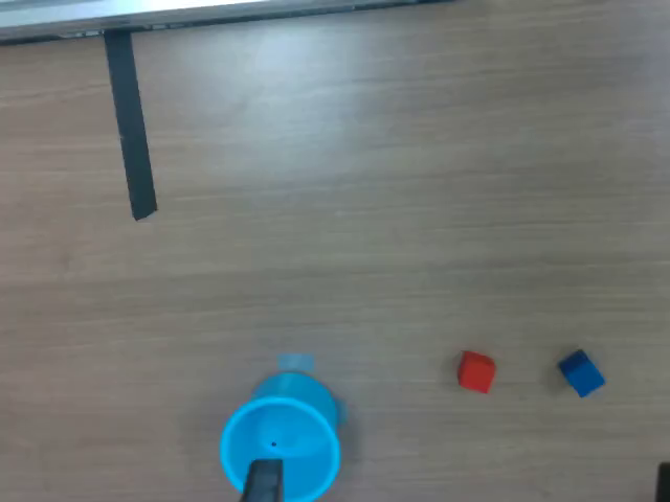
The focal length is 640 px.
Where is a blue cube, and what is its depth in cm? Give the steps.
Pixel: (580, 371)
Edges: (569, 382), (592, 365)
Apparent span = sqrt((592 - 569)^2 + (382 - 365)^2) = 29 px
Actual span ≈ 2.4 cm
Distance from the camera = focal length * actual span / apparent span = 640 * 2.4 / 29 = 53.0 cm
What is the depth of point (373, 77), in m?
0.529
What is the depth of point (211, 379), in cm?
60.0
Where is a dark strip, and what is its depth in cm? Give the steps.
Pixel: (117, 41)
Edges: (118, 126), (144, 122)
Apparent span = sqrt((144 - 118)^2 + (126 - 122)^2) = 26 px
Actual span ≈ 2.3 cm
Distance from the camera = focal length * actual span / apparent span = 640 * 2.3 / 26 = 56.6 cm
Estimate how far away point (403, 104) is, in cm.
53.2
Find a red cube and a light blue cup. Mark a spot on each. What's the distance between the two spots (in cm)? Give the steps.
Red cube: pixel (477, 366), depth ≈ 54.8 cm
Light blue cup: pixel (289, 418), depth ≈ 59.3 cm
Offset in the image plane ≈ 17.4 cm
Depth offset = 59.3 - 54.8 = 4.5 cm
Straight-line distance = sqrt(offset in the image plane^2 + depth offset^2) = sqrt(17.4^2 + 4.5^2) = 18.0 cm
